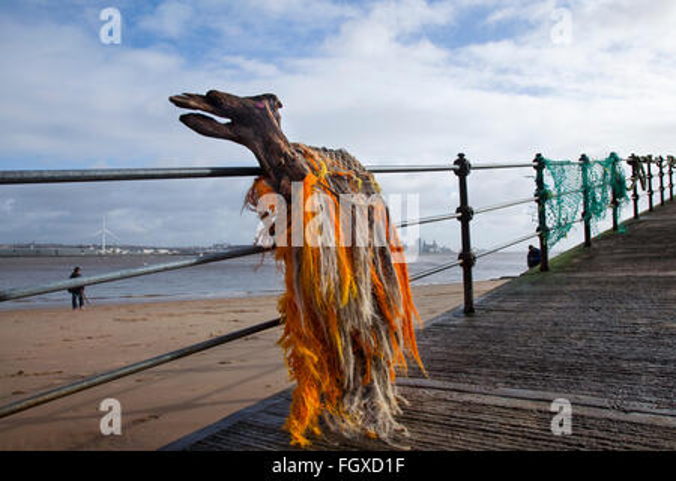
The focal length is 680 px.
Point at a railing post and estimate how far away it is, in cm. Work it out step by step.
Position in the image: (466, 232)
Opposite edges: (461, 154), (469, 313)
Size in the image = sqrt((469 - 461)**2 + (313 - 154)**2) = 159 px
Actual size ~ 103.1 cm
Depth = focal length * actual size / size in the image = 680 * 103.1 / 159 = 440.9 cm
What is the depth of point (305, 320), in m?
2.820
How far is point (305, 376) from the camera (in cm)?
281.7
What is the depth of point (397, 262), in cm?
310.1
